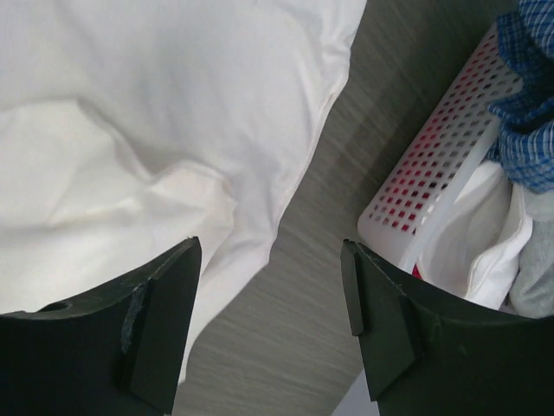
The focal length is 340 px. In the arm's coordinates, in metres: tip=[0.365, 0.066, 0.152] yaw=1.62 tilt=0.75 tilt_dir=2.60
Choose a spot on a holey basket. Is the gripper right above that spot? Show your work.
Holey basket: pixel (401, 218)
Going straight down, the gripper lands at: (194, 188)
Gap right in the picture ≈ 0.156 m
Gap up in the picture ≈ -0.026 m
Picture right, in the arm's axes = (cos(yaw), sin(yaw)) = (cos(1.62), sin(1.62)) = (-0.049, 0.999)
Picture up, in the arm's axes = (-sin(yaw), cos(yaw)) = (-0.999, -0.049)
Move = gap right × picture right + gap up × picture up = 0.156 × (-0.049, 0.999) + (-0.026) × (-0.999, -0.049) = (0.018, 0.157) m
New position = tip + move = (0.365, 0.066) + (0.018, 0.157) = (0.383, 0.223) m
Distance to move = √(0.018² + 0.157²) = 0.158 m
Lined up (within 0.02 m)? 0.158 ≥ 0.02, so no
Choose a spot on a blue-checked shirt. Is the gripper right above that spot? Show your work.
Blue-checked shirt: pixel (524, 146)
Going straight down, the gripper lands at: (194, 188)
Gap right in the picture ≈ 0.160 m
Gap up in the picture ≈ 0.041 m
Picture right, in the arm's axes = (cos(yaw), sin(yaw)) = (cos(1.62), sin(1.62)) = (-0.049, 0.999)
Picture up, in the arm's axes = (-sin(yaw), cos(yaw)) = (-0.999, -0.049)
Move = gap right × picture right + gap up × picture up = 0.160 × (-0.049, 0.999) + 0.041 × (-0.999, -0.049) = (-0.049, 0.158) m
New position = tip + move = (0.365, 0.066) + (-0.049, 0.158) = (0.316, 0.224) m
Distance to move = √((-0.049)² + 0.158²) = 0.165 m
Lined up (within 0.02 m)? 0.165 ≥ 0.02, so no
